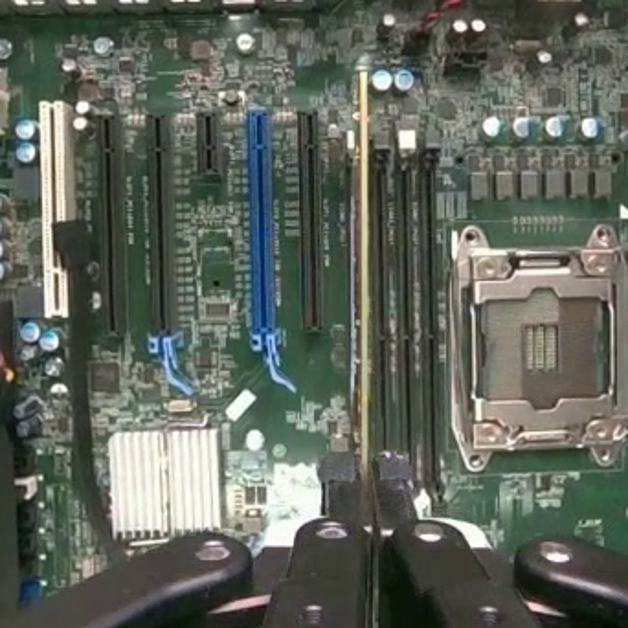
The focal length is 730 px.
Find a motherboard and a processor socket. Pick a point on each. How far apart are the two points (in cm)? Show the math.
Motherboard: pixel (259, 276), depth ≈ 29.2 cm
Processor socket: pixel (537, 357), depth ≈ 30.2 cm
Gap in the image plane ≈ 12.0 cm
Depth gap = 30.2 − 29.2 = 1.0 cm
Total distance = √(gap in the image plane² + depth gap²) = √(12.0² + 1.0²) = 12.0 cm
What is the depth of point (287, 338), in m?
0.302
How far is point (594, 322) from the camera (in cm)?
30.3
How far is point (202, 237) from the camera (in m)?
0.300
